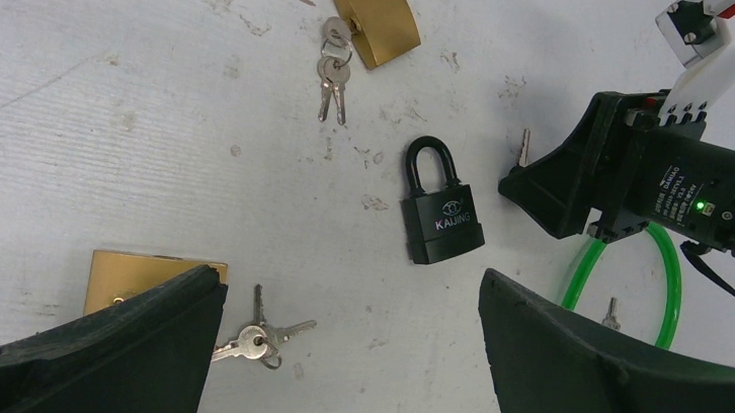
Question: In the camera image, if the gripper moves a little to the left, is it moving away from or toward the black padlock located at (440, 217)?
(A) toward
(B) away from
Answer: (B) away from

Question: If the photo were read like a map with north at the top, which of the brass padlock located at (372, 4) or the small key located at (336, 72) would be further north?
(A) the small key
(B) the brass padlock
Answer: (B) the brass padlock

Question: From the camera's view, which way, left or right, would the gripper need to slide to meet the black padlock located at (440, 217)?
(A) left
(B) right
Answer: (B) right

